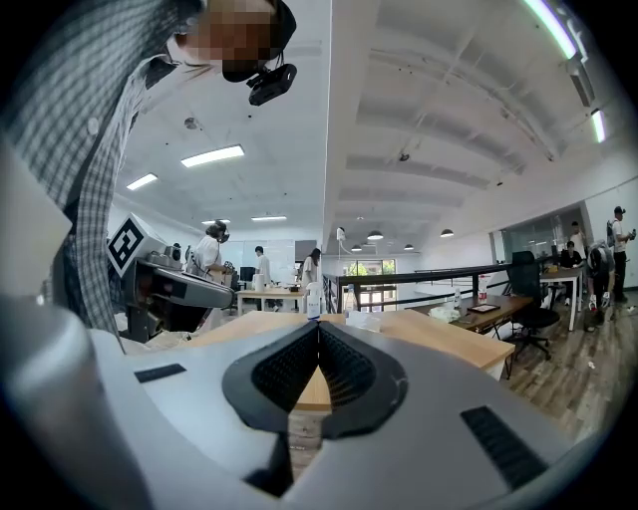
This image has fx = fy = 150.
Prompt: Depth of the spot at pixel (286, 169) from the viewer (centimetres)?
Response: 366.3cm.

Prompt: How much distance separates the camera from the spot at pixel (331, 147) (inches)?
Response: 48.3in.

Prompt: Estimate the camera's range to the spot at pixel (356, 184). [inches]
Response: 167.2in.

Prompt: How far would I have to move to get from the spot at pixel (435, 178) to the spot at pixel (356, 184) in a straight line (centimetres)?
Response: 239.5cm.

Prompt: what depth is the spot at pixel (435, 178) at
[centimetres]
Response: 358.0cm.

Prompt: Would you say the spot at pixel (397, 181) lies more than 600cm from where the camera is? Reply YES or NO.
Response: NO.

